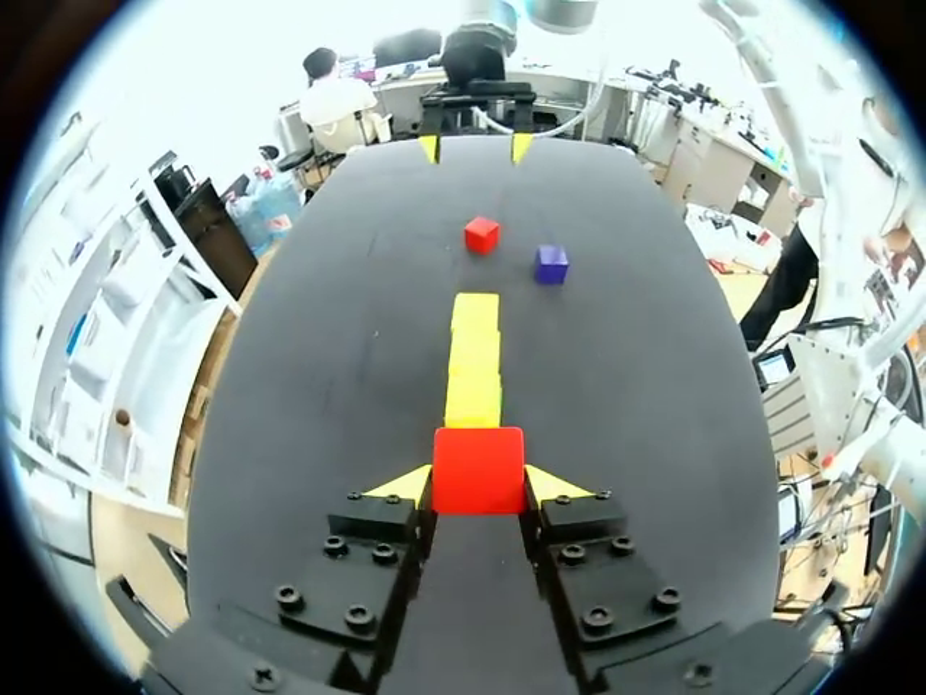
From this photo, how wide is the red cube (centimeters)? Roughly is fine. Say it as you would aloud. Answer: Three centimetres.
How far back from the lens is the red cube (centimeters)? Roughly is fine. Say it as you would aloud. Answer: Ten centimetres.
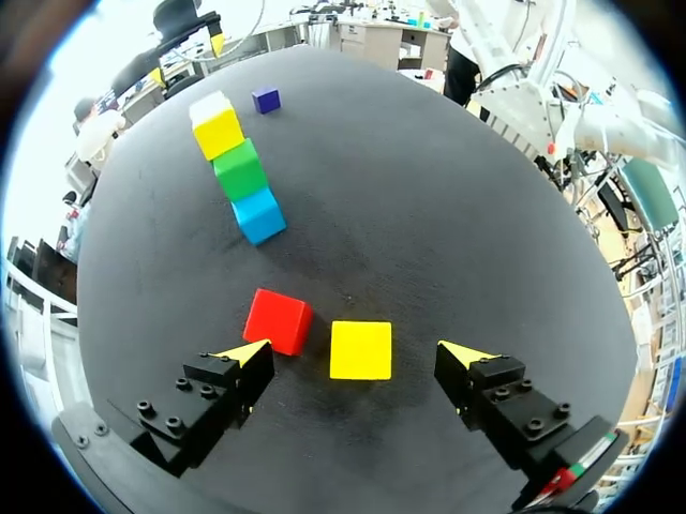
From this photo, how wide is the loose yellow cube at (x=360, y=349) (centimeters)? Roughly is fine. Say it as you would aloud. Answer: Three centimetres.
How far back from the lens is the worktop (centimeters)? Roughly is fine. Say it as you would aloud. Answer: Eighteen centimetres.
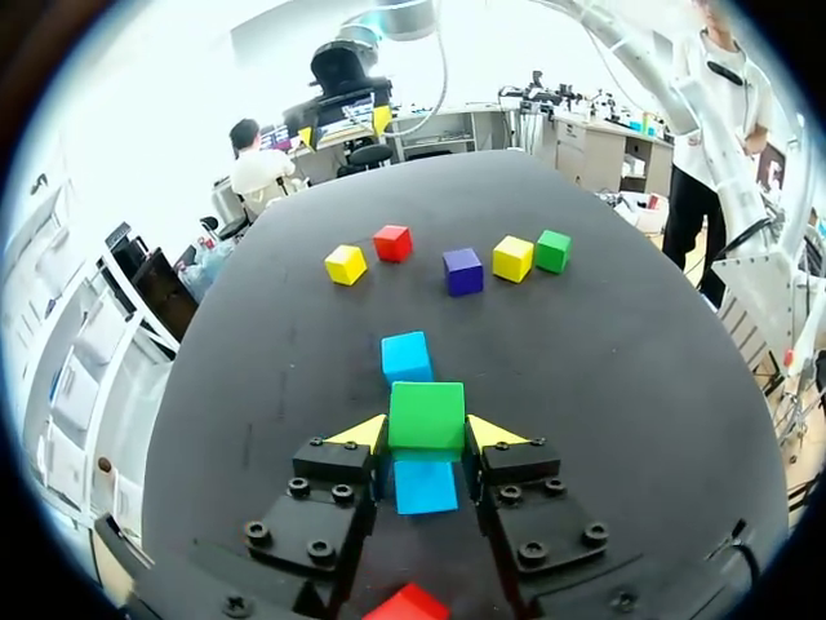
From this photo, how wide is the green cube (centimeters)? Roughly is fine. Say it as you would aloud. Answer: Three centimetres.
How far back from the lens is the green cube (centimeters)? Roughly is fine. Say it as you would aloud. Answer: Eleven centimetres.
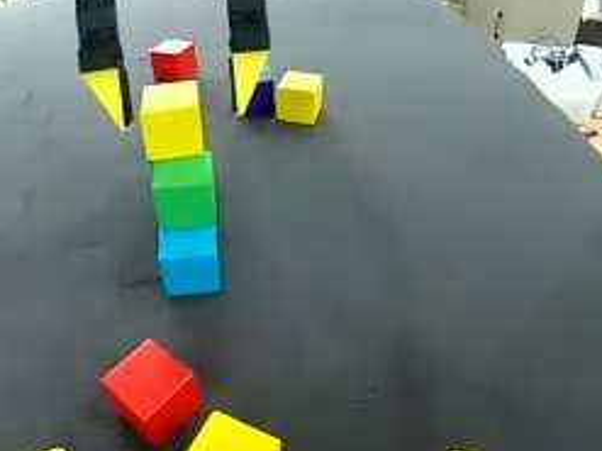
How far back from the lens is the red cube (centimeters)? Roughly is fine. Say it as you would aloud. Answer: Twenty-one centimetres.
